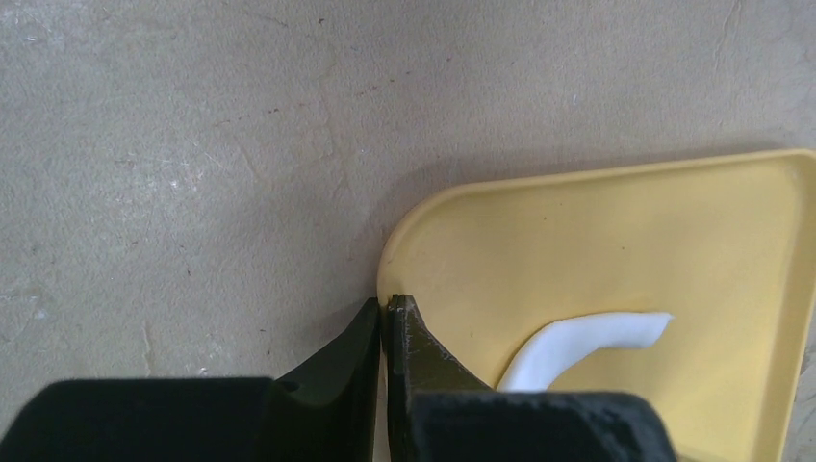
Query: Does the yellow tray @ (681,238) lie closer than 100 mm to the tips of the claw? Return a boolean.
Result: false
